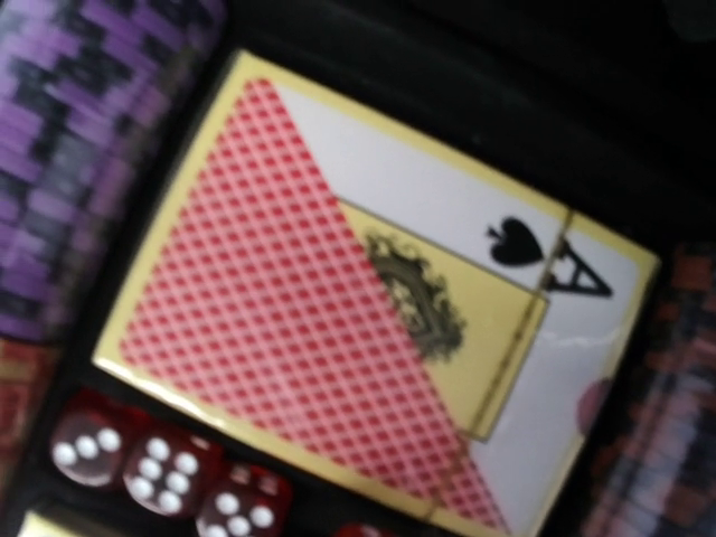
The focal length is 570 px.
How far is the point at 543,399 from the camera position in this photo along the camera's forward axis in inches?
4.01

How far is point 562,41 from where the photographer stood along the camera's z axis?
9.2 cm

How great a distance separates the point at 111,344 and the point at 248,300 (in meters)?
0.027

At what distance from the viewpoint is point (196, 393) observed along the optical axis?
0.099 m

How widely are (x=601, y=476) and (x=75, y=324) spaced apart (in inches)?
4.05

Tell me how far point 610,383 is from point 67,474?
10.6 cm

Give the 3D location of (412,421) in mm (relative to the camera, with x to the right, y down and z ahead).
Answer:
(11, 27, 100)

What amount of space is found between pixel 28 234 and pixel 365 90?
0.063 metres

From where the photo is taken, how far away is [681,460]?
9.0 cm

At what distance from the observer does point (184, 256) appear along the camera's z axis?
3.91 inches

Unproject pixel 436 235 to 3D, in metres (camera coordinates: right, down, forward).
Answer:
(0.015, -0.006, 0.102)

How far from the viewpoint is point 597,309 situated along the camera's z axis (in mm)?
103

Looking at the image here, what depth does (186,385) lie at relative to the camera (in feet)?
0.323

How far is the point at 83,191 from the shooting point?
0.089 metres

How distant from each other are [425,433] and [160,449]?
0.163 ft

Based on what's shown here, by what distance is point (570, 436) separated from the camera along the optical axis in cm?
10.2

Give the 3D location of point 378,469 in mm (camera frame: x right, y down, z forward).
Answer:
(5, 36, 100)

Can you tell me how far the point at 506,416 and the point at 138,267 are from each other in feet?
0.237
